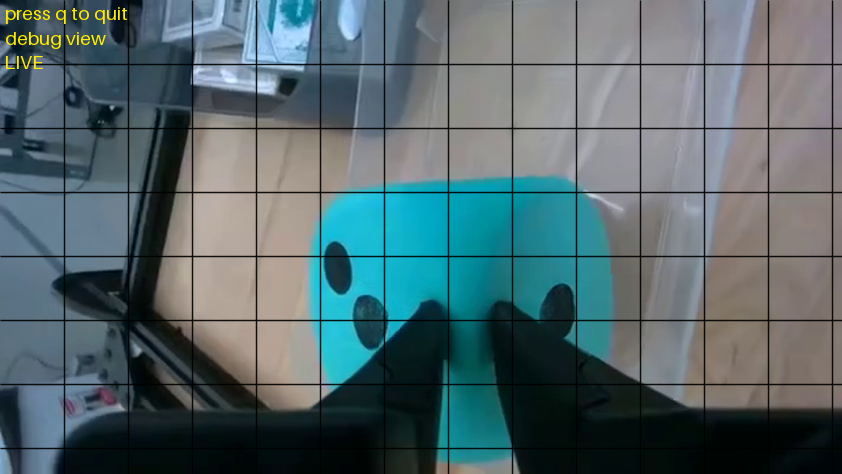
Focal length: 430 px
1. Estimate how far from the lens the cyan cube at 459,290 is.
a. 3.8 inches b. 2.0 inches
a.
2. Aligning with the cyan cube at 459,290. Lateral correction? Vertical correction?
Left: 0.1 inches, then up: 0.5 inches
